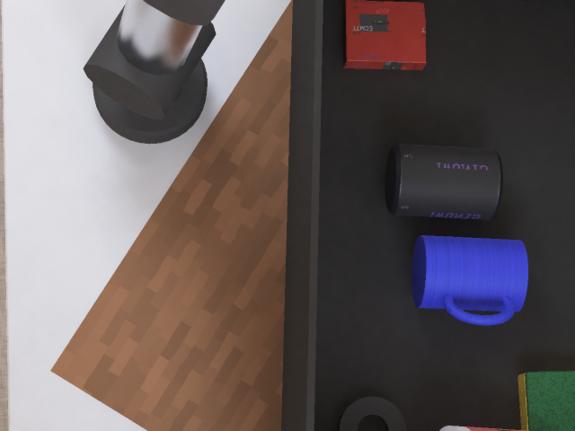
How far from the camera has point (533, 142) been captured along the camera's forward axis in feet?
4.559

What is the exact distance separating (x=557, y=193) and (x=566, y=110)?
0.095 meters

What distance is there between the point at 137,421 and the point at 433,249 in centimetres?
34.3

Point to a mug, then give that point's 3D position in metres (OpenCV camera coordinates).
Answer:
(470, 277), at (0.182, 0.061, 1.274)

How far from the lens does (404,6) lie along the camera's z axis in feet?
4.535

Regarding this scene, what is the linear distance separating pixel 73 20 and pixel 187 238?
267mm

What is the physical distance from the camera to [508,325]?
4.401ft

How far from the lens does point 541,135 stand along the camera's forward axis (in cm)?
139.3

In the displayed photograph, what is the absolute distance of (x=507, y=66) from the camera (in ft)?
4.614

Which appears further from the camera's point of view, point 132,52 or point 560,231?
point 560,231

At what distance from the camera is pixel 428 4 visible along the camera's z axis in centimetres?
141.3

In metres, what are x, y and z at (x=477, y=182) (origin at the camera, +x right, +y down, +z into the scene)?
(0.192, -0.033, 1.296)

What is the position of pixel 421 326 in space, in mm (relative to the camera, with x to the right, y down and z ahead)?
(140, 115, 1332)

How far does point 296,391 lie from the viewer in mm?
1174

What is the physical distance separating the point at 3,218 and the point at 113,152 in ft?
3.157

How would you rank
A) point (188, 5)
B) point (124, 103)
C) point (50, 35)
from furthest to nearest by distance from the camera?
point (50, 35) → point (124, 103) → point (188, 5)

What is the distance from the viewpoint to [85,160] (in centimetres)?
133.7

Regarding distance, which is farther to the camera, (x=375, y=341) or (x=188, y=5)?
(x=375, y=341)
